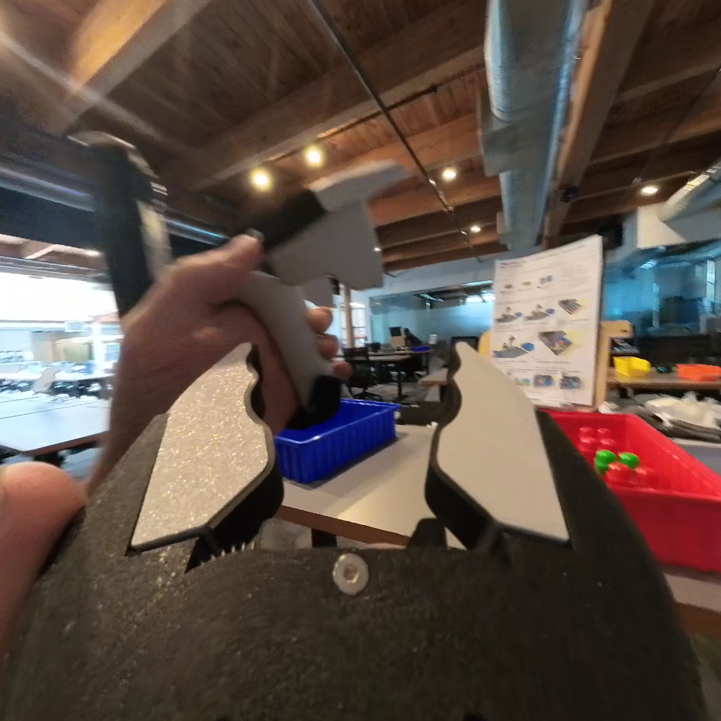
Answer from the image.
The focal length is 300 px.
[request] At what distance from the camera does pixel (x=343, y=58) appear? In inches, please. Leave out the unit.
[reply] 98.4
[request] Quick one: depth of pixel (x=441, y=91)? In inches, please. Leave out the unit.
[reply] 114.6
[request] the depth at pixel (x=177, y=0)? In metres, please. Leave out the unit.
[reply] 1.700
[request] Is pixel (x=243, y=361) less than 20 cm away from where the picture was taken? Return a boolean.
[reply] true
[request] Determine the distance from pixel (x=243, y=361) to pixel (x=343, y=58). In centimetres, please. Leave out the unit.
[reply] 345.5
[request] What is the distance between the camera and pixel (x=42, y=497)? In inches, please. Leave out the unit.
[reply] 2.6
